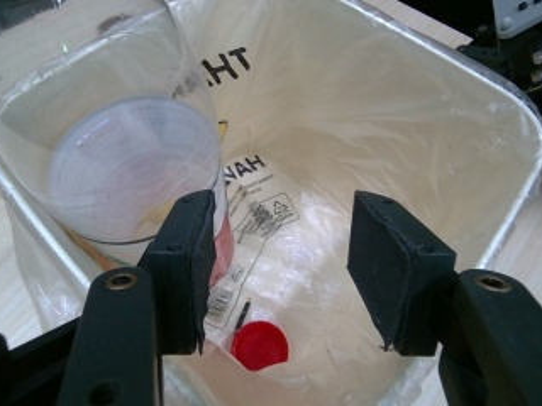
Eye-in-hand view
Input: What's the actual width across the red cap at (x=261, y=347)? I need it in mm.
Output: Around 31 mm
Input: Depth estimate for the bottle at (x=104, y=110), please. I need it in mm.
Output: Around 89 mm
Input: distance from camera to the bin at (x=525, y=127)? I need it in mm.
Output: Around 136 mm
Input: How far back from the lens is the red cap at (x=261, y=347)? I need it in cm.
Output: Around 21.7 cm
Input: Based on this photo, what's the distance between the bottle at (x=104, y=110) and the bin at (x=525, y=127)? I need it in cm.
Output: Around 14.6 cm
